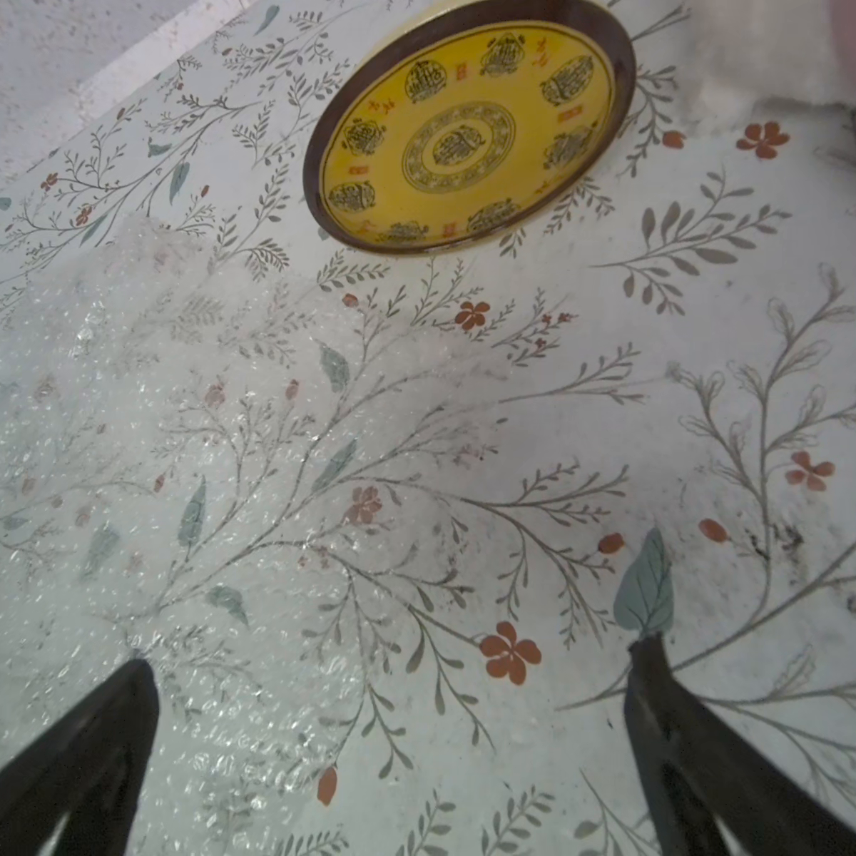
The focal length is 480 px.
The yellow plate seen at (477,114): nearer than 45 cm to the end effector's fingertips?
yes
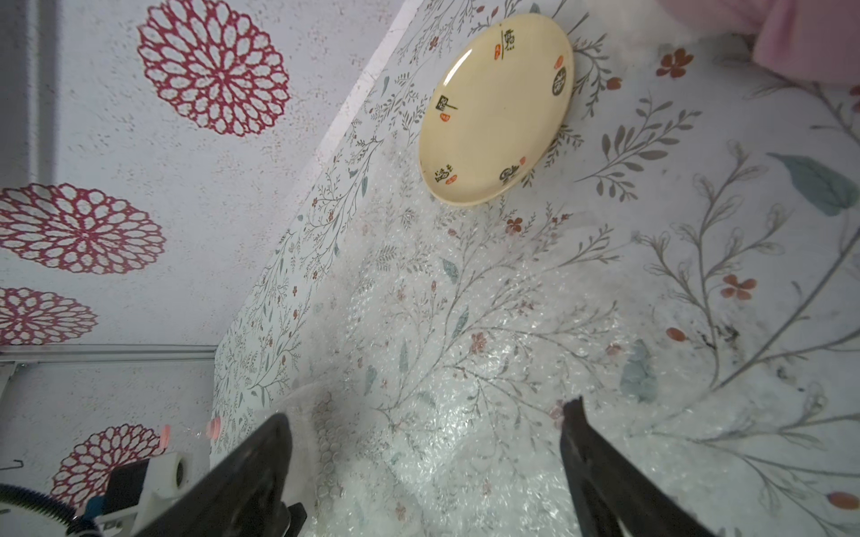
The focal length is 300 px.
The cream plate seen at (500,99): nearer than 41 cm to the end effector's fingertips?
yes
